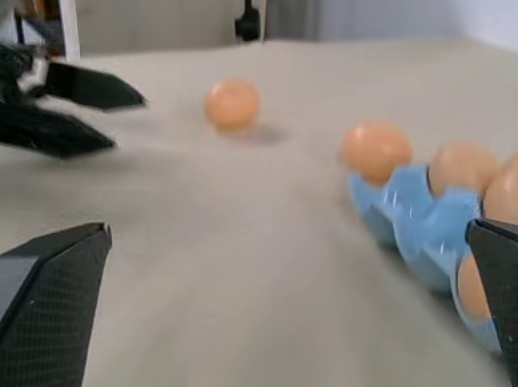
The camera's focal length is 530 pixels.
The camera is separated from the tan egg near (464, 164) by 29 cm.
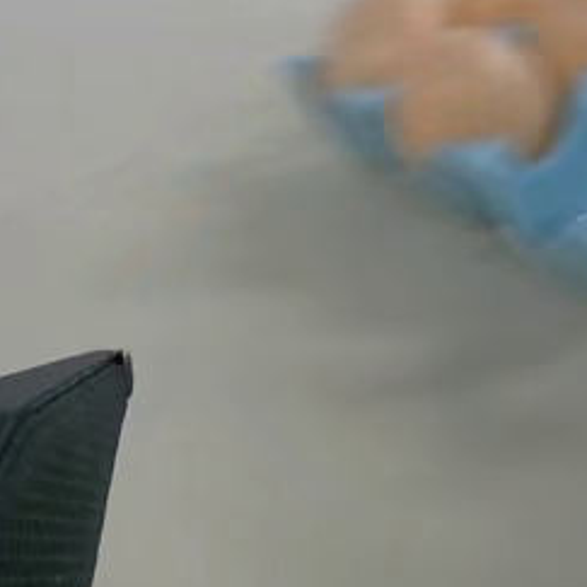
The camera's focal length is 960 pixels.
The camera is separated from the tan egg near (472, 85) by 22 cm.
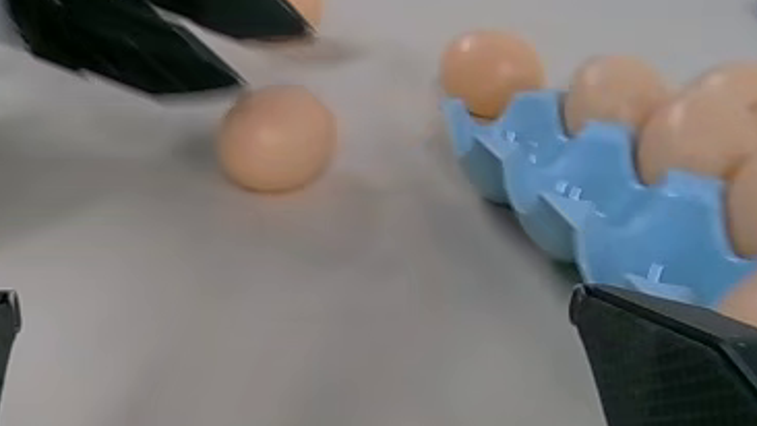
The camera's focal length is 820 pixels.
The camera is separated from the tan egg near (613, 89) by 31 cm.
